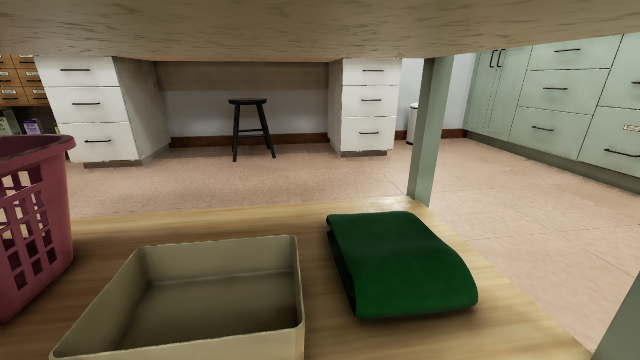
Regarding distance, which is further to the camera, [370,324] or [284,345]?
[370,324]

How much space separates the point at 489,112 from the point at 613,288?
1915mm

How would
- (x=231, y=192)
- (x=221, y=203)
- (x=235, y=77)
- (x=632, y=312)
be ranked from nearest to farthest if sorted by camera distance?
(x=632, y=312) → (x=221, y=203) → (x=231, y=192) → (x=235, y=77)

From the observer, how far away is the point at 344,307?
474mm

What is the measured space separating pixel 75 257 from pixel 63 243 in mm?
74

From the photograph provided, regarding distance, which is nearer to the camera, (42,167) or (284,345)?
(284,345)

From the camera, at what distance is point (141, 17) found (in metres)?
0.231

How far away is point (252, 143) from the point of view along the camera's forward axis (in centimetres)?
249.2

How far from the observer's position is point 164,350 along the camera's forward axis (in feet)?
1.032

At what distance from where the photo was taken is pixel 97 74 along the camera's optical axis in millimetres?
1616

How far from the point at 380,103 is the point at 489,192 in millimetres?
933

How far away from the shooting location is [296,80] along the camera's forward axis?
7.591 feet

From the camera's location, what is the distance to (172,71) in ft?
7.062

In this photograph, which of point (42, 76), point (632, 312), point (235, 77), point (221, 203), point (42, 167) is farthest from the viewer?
point (235, 77)

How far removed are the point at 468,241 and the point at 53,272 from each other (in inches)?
48.99

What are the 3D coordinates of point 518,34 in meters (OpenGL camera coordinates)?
(0.248, 0.182, -0.327)

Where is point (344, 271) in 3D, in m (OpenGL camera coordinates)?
(0.049, -0.183, -0.525)

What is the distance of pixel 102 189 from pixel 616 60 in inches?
118.17

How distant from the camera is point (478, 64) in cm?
246.3

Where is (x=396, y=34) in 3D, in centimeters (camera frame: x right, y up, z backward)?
(9.5, 18.1, -32.6)

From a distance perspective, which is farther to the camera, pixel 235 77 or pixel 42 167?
pixel 235 77

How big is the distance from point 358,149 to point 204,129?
1.419 m

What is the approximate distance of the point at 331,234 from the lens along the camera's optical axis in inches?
25.60
